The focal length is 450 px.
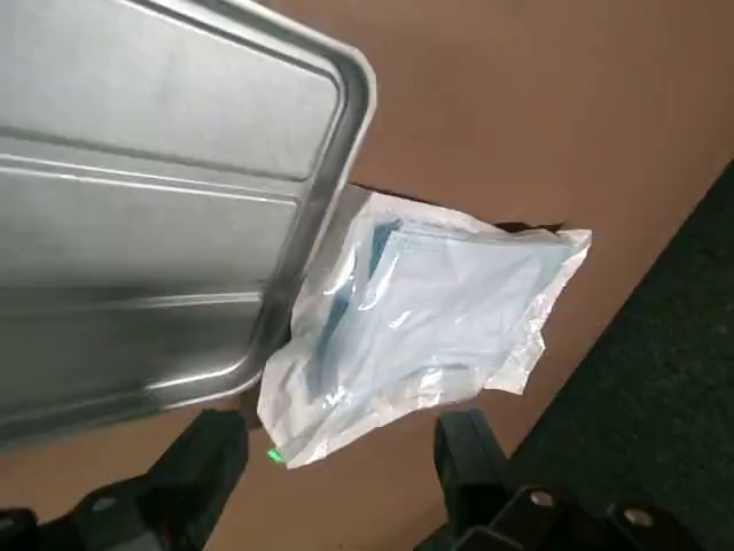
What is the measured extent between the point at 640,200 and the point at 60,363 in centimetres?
45.6

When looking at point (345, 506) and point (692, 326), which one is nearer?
point (345, 506)

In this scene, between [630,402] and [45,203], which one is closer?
[45,203]

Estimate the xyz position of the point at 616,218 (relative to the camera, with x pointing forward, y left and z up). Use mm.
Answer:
(397, -222, 56)

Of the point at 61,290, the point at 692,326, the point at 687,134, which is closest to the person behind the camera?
the point at 61,290

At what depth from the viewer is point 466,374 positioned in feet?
0.939

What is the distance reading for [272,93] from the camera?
5.17 inches

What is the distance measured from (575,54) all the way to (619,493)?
2.265ft

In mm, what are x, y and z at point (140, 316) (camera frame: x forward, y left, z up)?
(147, 77, -12)

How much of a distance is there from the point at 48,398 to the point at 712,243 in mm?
699

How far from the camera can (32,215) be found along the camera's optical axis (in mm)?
110

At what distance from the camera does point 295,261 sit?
6.91 inches

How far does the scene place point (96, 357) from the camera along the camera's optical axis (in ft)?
0.477

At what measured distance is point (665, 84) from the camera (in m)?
0.301

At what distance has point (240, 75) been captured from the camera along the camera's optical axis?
0.402ft

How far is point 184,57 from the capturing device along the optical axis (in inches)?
4.38

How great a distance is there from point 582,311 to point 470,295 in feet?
1.092

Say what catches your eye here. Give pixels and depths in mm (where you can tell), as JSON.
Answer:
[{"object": "clear-wrapped pale-blue new mask", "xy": [428, 320]}, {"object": "silver metal tray", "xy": [137, 207], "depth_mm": 125}]
